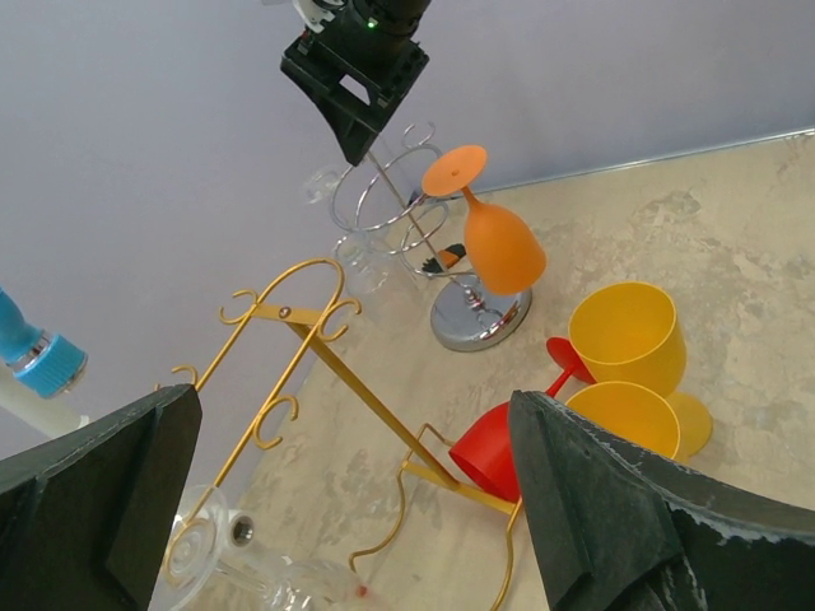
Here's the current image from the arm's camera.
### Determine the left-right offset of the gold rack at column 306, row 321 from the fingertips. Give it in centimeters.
4.2 to the left

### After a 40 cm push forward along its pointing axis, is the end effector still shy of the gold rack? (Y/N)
N

